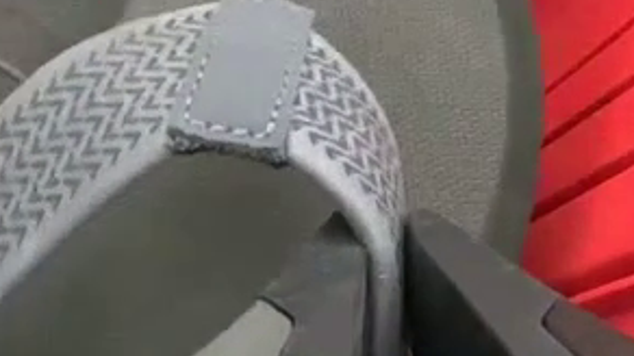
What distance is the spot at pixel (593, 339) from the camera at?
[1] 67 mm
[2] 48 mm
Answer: 1
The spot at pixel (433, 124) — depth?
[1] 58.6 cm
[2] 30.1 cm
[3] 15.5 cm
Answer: 3
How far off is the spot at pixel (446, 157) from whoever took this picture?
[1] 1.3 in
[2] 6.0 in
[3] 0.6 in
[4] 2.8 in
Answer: 2
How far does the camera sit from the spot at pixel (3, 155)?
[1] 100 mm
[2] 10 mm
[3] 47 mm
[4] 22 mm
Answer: 1
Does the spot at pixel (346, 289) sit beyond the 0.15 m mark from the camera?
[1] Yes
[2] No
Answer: 2
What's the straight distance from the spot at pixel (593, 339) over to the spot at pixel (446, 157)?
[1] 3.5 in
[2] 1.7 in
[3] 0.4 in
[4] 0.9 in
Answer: 1
